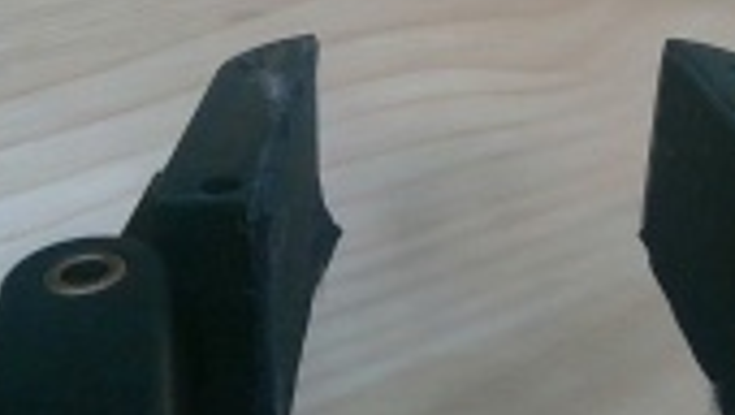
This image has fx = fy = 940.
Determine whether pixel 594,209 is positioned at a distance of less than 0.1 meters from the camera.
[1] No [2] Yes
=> 1
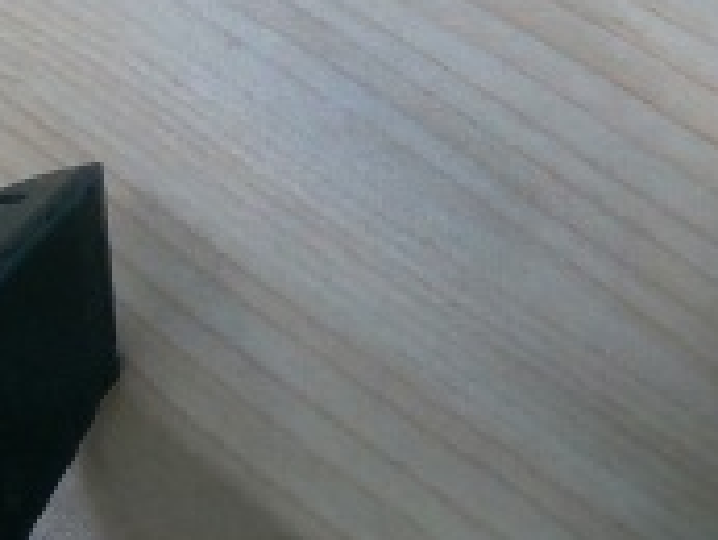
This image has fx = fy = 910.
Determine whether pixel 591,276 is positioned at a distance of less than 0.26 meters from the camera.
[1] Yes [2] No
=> 1
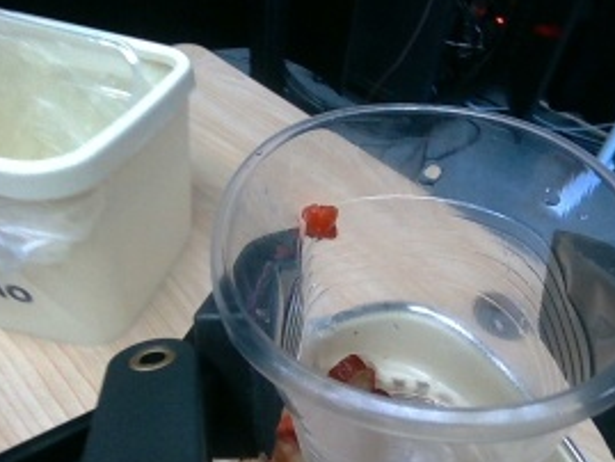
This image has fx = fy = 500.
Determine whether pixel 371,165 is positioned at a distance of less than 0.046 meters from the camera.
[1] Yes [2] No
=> 2
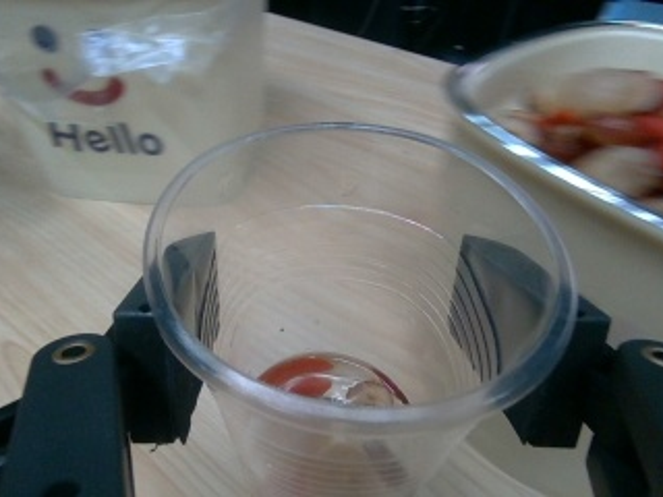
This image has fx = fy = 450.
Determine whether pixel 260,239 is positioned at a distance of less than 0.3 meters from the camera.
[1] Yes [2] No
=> 1
